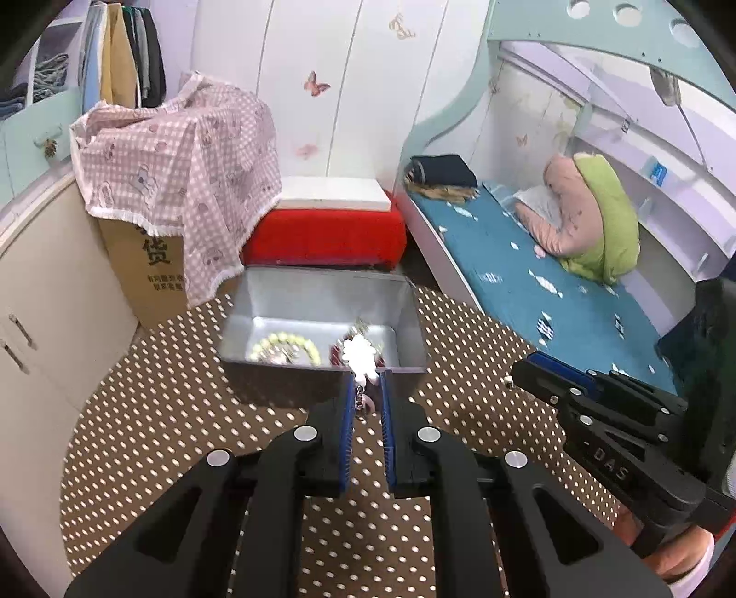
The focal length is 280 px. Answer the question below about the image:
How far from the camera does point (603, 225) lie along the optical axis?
0.936 metres

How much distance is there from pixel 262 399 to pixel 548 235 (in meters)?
1.406

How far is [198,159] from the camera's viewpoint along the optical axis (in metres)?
0.537

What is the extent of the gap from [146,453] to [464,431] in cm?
27.6

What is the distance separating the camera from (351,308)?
0.269m

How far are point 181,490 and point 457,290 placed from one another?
3.248ft

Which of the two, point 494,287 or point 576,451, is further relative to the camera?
point 494,287

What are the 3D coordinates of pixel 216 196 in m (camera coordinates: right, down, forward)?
(-0.426, -0.314, 0.668)

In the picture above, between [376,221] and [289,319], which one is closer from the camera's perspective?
[289,319]

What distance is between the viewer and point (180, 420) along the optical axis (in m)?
0.186

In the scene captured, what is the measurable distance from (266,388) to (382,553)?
0.149m

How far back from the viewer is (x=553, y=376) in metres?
0.141

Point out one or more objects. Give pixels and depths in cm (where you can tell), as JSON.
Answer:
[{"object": "blue cover", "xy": [552, 294], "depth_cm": 93.0}, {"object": "red bench", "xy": [326, 229], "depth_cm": 123.4}, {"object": "pink checked cloth", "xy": [183, 161], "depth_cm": 52.4}, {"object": "pale bead bracelet", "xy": [285, 347]}, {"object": "white-pink charm", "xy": [361, 356]}, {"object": "brown white-dotted cloth", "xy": [161, 414], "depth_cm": 18.7}]

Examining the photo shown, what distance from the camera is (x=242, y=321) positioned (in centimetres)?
22.0

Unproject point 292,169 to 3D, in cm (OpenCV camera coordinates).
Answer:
(-39.9, -72.7, 132.0)

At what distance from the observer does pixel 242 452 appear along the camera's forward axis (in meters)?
0.182

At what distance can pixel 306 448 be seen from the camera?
0.067 meters
